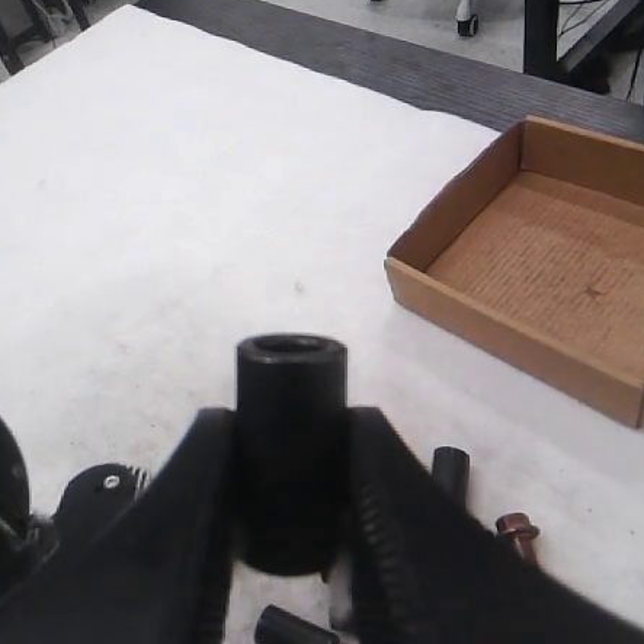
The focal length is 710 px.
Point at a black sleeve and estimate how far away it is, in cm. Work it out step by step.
Position in the image: (290, 384)
Endpoints: (290, 333), (290, 574)
Apparent size = 574 - 333 = 241 px
Physical size ≈ 3.6 cm
Depth = focal length * physical size / apparent size = 710 * 3.6 / 241 = 10.6 cm
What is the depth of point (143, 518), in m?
0.082
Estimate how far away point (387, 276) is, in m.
0.425
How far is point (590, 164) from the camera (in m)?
0.457
